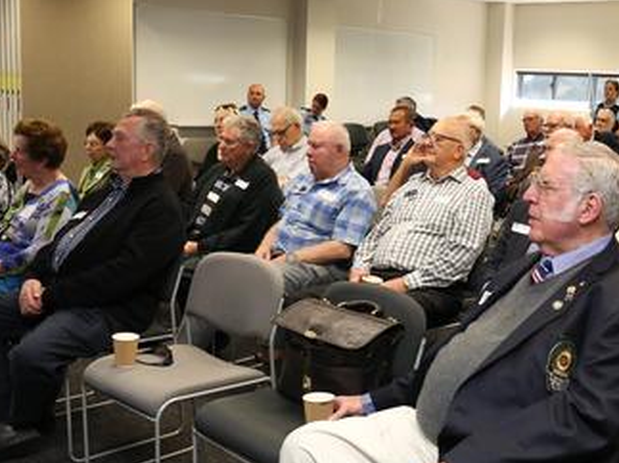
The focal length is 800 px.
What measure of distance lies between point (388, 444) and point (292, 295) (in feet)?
5.31

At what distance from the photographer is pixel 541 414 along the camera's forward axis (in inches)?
69.6

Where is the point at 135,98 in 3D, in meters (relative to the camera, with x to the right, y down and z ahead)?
(-1.95, -1.52, 9.36)

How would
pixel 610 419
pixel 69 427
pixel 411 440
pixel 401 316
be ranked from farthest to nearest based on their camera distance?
pixel 69 427 → pixel 401 316 → pixel 411 440 → pixel 610 419

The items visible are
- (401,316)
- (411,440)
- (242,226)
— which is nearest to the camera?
(411,440)

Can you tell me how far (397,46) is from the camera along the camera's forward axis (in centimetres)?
1181

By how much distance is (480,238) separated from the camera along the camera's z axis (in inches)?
135

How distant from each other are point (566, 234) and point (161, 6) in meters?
8.15

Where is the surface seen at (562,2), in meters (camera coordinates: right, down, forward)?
(4.00, -3.64, 12.15)

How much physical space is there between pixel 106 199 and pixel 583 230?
6.97ft

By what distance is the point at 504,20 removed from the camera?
12.8 m

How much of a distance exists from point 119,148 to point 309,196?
1037 mm

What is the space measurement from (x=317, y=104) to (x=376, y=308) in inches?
277

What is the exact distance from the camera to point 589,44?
11962mm

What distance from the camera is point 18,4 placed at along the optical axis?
7570 millimetres

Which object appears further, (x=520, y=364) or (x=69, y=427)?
(x=69, y=427)

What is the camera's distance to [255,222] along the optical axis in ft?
13.6

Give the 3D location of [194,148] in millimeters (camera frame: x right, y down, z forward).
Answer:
(-1155, -857, 8371)

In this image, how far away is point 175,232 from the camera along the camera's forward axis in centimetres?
324

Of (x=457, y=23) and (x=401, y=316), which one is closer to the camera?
(x=401, y=316)

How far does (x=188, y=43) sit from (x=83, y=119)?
6.40 ft

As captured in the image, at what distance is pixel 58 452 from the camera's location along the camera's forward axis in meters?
3.40

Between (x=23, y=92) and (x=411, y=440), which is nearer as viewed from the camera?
(x=411, y=440)
